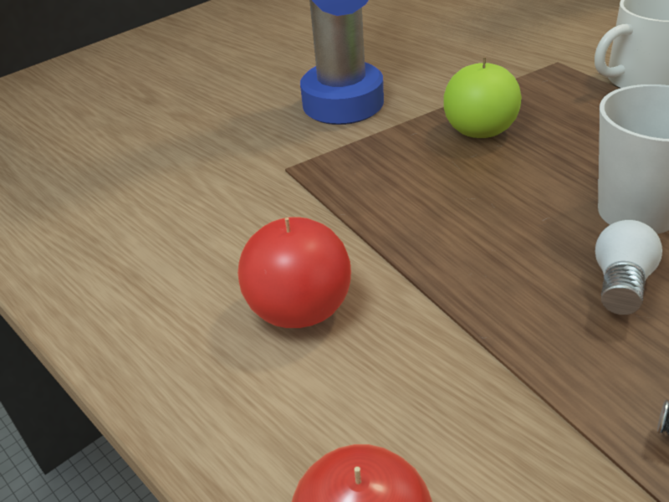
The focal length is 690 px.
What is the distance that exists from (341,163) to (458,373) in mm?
267

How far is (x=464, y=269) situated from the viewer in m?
0.517

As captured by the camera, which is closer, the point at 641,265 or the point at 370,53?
the point at 641,265

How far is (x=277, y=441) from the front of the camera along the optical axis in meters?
0.415

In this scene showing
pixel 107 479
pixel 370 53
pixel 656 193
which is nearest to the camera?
pixel 656 193

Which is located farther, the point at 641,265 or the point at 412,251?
the point at 412,251

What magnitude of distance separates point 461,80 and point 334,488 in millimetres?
423

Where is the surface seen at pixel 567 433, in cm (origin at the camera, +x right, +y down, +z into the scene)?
(13.6, 10.7, 40.4)

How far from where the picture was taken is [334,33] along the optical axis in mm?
661

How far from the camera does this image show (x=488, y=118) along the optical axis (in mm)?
622

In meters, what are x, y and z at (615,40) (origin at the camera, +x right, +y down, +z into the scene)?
(0.288, -0.215, 0.708)

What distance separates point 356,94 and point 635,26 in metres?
0.278

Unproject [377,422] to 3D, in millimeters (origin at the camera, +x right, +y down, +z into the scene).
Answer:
(26, 104, 420)

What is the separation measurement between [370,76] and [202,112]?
7.38 inches

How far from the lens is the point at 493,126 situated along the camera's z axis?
2.064 feet

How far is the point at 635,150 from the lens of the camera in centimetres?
48.3

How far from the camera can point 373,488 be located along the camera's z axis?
12.35 inches

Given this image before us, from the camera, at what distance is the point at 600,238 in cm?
48.5

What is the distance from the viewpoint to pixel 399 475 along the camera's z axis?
322 millimetres

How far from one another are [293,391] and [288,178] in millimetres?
249

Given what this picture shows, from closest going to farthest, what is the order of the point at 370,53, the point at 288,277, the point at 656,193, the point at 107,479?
the point at 288,277, the point at 656,193, the point at 370,53, the point at 107,479

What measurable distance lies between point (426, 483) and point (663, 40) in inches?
19.98

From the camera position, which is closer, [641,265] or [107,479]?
[641,265]
